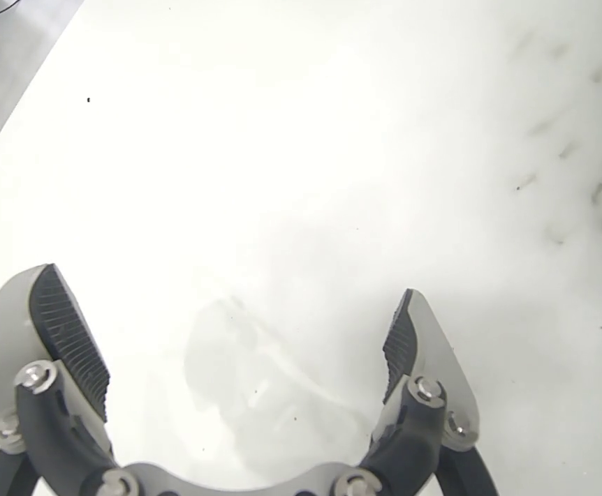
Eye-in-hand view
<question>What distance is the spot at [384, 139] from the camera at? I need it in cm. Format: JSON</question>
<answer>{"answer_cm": 15.7}</answer>
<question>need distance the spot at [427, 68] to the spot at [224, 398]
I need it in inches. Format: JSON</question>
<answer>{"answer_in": 6.9}</answer>
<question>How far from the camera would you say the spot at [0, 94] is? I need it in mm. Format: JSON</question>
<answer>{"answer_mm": 1751}</answer>
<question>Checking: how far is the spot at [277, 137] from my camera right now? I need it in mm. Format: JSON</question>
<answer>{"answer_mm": 174}</answer>
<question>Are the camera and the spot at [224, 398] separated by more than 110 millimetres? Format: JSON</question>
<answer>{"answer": true}</answer>
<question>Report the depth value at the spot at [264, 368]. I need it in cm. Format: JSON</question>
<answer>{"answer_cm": 15.0}</answer>
